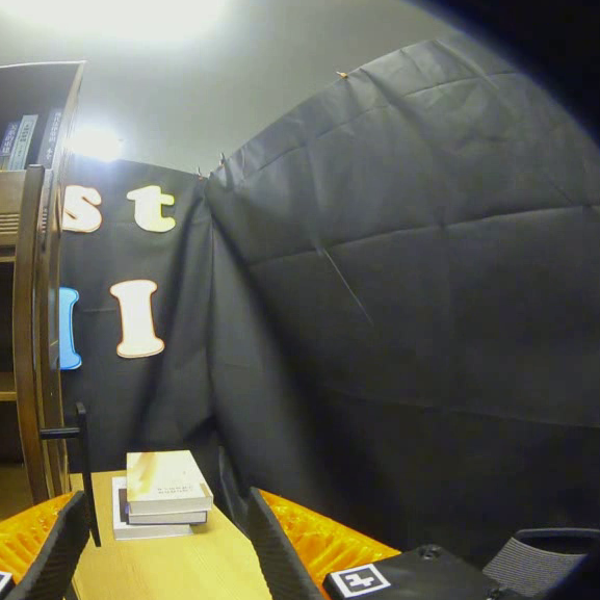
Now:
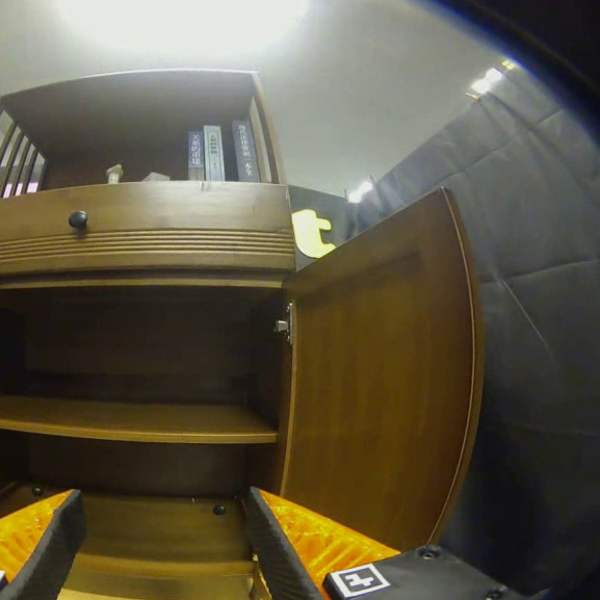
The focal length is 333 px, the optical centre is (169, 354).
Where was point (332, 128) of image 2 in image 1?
[192, 108]
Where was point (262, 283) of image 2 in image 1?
[9, 261]
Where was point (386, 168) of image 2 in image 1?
[237, 146]
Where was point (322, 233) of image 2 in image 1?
[164, 208]
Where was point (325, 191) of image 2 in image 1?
[178, 169]
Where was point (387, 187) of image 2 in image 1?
[233, 163]
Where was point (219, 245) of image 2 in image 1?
out of view
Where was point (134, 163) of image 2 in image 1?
out of view
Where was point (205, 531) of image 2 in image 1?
[21, 493]
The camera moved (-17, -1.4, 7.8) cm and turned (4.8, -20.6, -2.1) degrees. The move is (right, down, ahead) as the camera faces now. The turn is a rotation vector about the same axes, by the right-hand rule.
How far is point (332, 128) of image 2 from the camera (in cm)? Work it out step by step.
Same point in image 1: (192, 108)
Lens distortion: too large to triangulate
Estimated depth ≈ 99.4 cm
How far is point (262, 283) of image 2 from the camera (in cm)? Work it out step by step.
Same point in image 1: (9, 261)
Lens distortion: too large to triangulate
Estimated depth ≈ 39.0 cm
